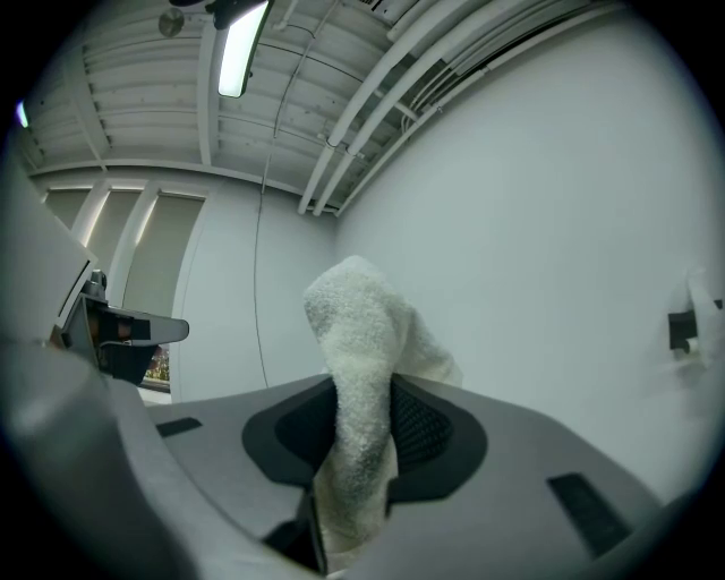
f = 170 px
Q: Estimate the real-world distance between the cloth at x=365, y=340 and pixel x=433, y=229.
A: 0.86 metres.
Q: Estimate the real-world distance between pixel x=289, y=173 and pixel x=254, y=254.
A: 0.99 metres.
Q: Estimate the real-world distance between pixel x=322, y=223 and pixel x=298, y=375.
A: 1.68 metres.
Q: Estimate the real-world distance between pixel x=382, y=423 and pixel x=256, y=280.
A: 1.73 metres.
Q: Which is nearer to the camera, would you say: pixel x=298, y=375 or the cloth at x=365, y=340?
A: The cloth at x=365, y=340.
